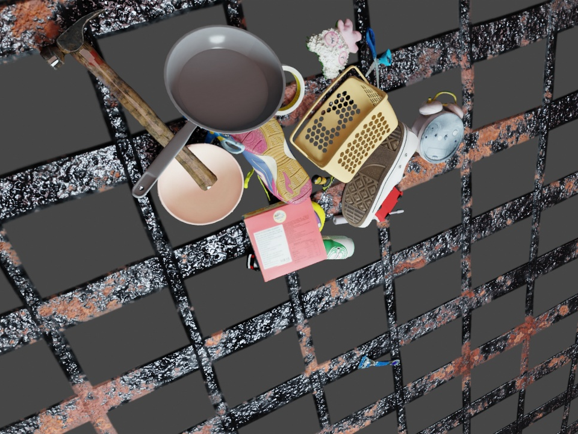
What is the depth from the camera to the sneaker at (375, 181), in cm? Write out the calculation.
Edge pixels: (418, 138), (347, 222)
Physical span parallel to the image plane ≈ 24.0 cm
Span in pixels = √((418 − 347)² + (222 − 138)²) = 110 px
Focal length ≈ 550 px
Distance = focal length × physical span / span in pixels = 550 × 24.0 / 110 = 120.0 cm
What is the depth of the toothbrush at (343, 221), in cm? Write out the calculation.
Edge pixels: (331, 219), (403, 212)
Physical span parallel to the image plane ≈ 16.8 cm
Span in pixels = √((403 − 331)² + (219 − 212)²) = 72 px
Distance = focal length × physical span / span in pixels = 550 × 16.8 / 72 = 128.3 cm
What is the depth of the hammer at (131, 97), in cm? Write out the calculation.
Edge pixels: (84, 16), (202, 189)
Physical span parallel to the image plane ≈ 34.5 cm
Span in pixels = √((202 − 84)² + (189 − 16)²) = 209 px
Distance = focal length × physical span / span in pixels = 550 × 34.5 / 209 = 90.8 cm
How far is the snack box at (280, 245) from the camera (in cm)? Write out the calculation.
Edge pixels: (252, 247), (319, 224)
Physical span parallel to the image plane ≈ 14.7 cm
Span in pixels = √((319 − 252)² + (247 − 224)²) = 71 px
Distance = focal length × physical span / span in pixels = 550 × 14.7 / 71 = 113.9 cm
